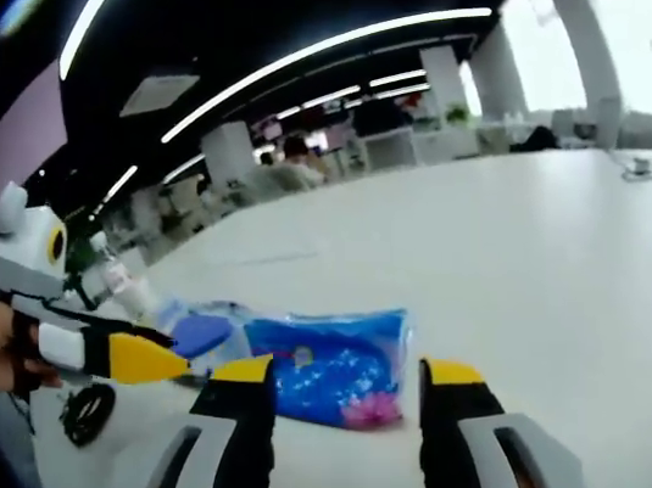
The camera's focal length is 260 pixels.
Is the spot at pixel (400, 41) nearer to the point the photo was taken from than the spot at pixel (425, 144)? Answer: no
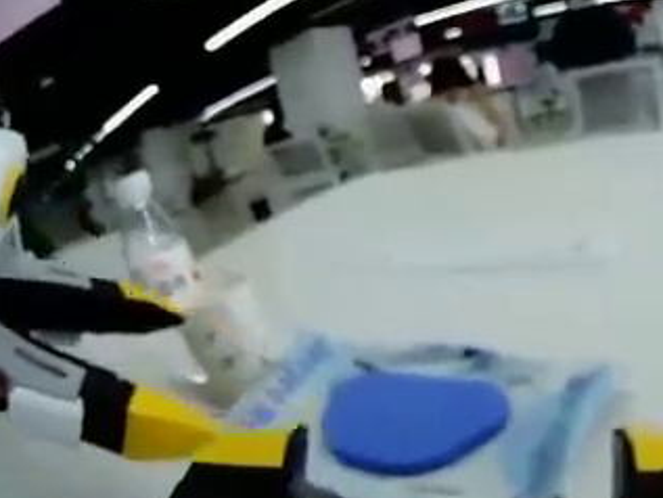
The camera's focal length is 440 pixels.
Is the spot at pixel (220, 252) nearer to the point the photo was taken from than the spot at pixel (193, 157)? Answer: yes
